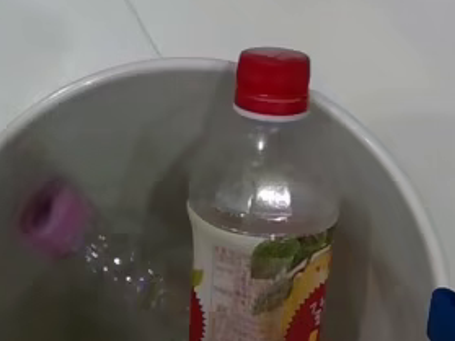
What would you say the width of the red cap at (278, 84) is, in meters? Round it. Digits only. 0.03
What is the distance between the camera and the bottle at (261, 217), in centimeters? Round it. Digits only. 27
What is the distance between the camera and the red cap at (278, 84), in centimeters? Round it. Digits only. 26
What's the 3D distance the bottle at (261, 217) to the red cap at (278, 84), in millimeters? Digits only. 56
